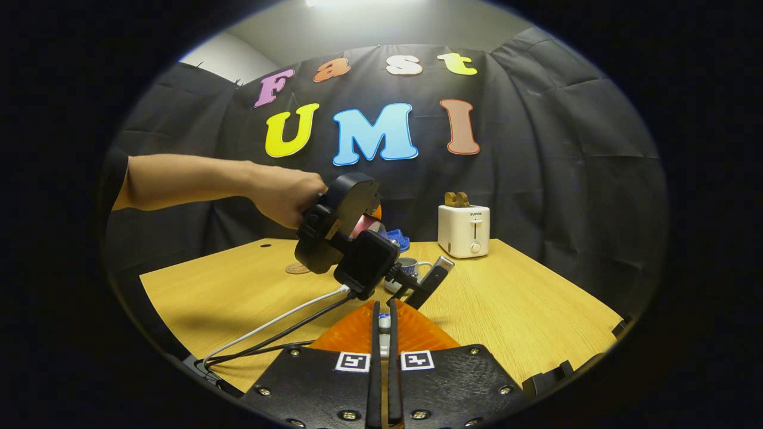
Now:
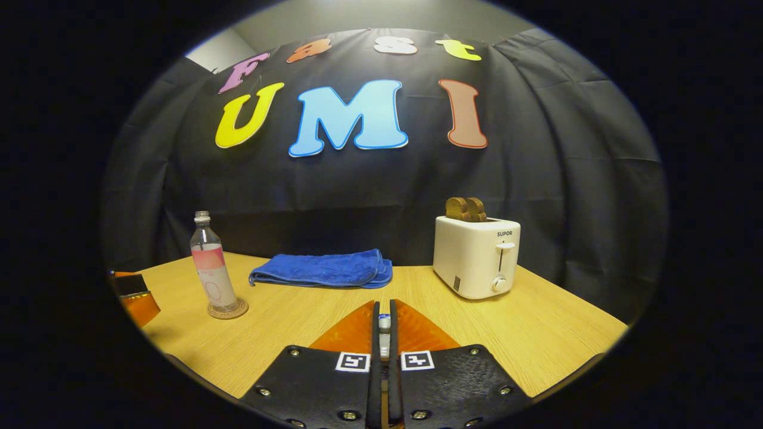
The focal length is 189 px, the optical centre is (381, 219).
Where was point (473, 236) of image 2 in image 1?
[455, 216]
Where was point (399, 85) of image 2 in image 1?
[410, 108]
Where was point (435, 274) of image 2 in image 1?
[439, 246]
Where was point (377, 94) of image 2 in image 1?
[394, 117]
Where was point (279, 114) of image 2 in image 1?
[320, 130]
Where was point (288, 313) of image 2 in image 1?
hidden
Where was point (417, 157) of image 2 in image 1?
[425, 162]
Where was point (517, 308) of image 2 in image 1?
[489, 264]
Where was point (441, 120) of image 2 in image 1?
[443, 133]
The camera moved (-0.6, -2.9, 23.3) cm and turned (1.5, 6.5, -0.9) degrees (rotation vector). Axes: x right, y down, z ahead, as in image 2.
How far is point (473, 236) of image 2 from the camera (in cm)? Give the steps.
Match in image 1: (455, 216)
Lens distortion: small
Corrected for the turn = (455, 216) rotated by (-1.5, -6.5, 0.9) degrees = (431, 222)
Disparity in x = 431 - 473 = -42 px
Pixels from centre = 431 - 381 = 50 px
Depth = (focal length × move right - pixels from centre × move ahead) / disparity = (189 × (-0.6) - 50 × 23.3) / (-42) = (-113.4 - 1165) / (-42) = -1278.4 / (-42) = 30.4 cm
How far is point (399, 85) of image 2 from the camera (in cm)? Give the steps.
Match in image 1: (410, 108)
Lens distortion: too large to triangulate
Depth ≈ 48.6 cm
